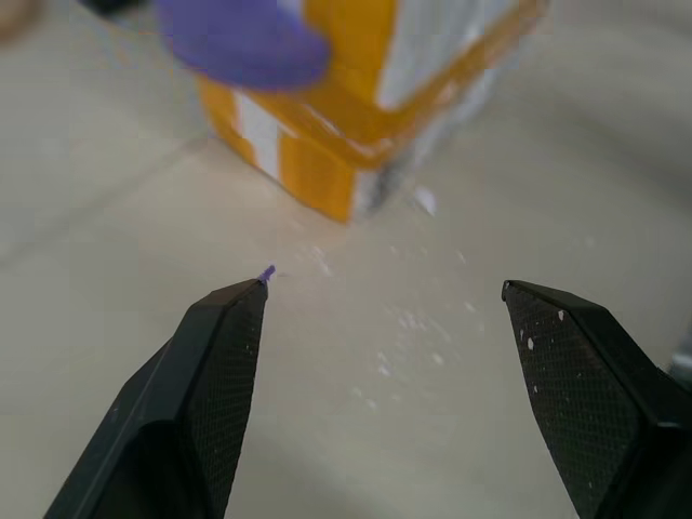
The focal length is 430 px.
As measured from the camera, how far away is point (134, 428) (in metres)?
0.06

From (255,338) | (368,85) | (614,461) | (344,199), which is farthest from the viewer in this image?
(344,199)

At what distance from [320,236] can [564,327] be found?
25.8 cm

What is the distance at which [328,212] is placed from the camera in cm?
32.6

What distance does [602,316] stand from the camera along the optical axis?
7.5 cm

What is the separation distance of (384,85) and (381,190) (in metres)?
0.12

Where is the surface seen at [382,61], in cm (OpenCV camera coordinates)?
(1.7, -9.2, 19.5)

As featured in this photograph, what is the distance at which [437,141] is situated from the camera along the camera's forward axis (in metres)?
0.37

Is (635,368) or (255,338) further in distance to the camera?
(255,338)

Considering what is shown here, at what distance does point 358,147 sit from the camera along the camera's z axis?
24.6 cm

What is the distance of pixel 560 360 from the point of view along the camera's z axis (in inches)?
3.08

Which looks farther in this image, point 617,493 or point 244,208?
point 244,208

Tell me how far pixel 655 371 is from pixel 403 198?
0.971ft

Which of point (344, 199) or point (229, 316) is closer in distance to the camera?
point (229, 316)

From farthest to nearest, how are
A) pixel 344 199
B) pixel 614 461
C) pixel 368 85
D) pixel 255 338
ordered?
1. pixel 344 199
2. pixel 368 85
3. pixel 255 338
4. pixel 614 461

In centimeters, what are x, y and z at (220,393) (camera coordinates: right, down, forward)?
(-2.0, 2.1, 7.0)

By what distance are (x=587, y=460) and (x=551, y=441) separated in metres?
0.01

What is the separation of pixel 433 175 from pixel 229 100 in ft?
0.57

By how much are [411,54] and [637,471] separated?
0.20m

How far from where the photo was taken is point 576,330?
7.3cm

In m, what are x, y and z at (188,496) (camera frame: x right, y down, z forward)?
(-0.023, 0.035, 0.063)

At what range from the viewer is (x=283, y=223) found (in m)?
0.33

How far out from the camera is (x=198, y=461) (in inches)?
2.43
